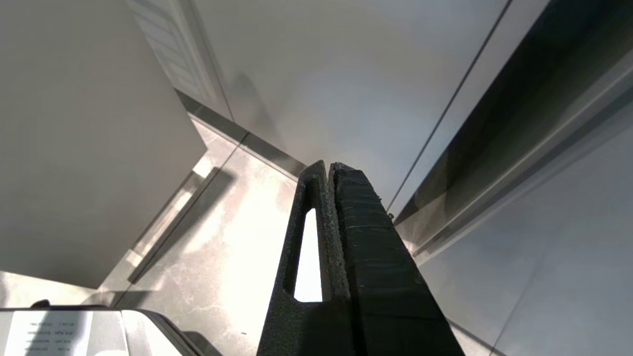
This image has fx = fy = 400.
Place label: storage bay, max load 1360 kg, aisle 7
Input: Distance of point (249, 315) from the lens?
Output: ~73.5 centimetres
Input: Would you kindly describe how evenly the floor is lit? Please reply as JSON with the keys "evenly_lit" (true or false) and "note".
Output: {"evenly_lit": false, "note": "bright glare in some areas and dark shadows in others"}
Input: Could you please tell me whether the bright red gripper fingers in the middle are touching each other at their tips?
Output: The gripper fingers are black, not red.
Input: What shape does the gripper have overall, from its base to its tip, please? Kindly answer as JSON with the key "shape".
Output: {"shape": "tapered, narrowing to a tip"}
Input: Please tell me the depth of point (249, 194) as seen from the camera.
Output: ~82.3 centimetres
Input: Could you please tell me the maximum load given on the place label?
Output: 1360 kg
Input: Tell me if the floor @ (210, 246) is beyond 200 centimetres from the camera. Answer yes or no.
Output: no
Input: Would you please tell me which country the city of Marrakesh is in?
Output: Morocco
